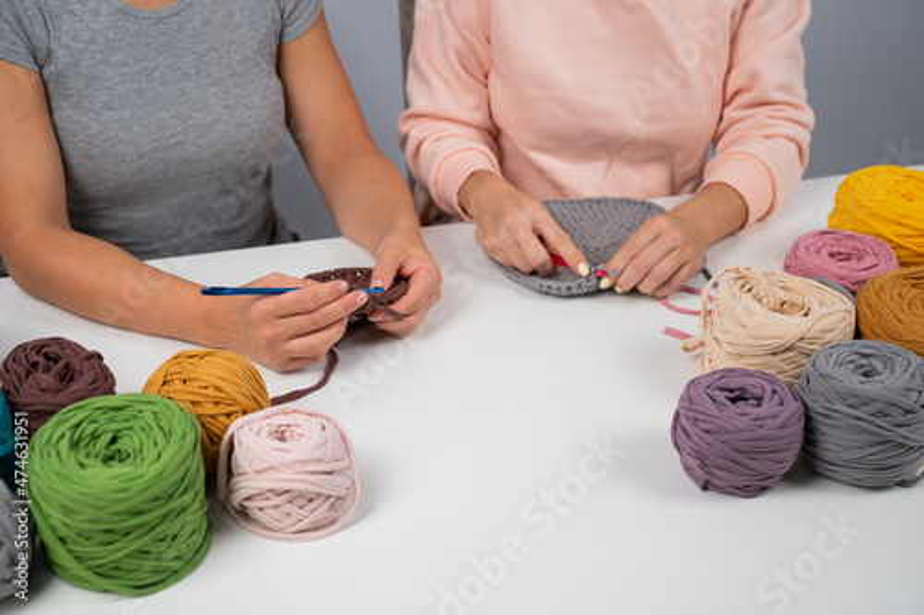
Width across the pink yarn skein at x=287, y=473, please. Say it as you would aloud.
nine centimetres
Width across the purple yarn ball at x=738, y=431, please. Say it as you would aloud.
nine centimetres
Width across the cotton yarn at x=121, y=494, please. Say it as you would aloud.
eleven centimetres
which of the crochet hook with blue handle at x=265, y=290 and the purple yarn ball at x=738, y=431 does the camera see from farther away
the crochet hook with blue handle
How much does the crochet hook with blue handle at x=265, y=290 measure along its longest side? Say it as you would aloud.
fourteen centimetres
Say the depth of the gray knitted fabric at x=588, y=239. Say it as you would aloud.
one hundred thirty-five centimetres
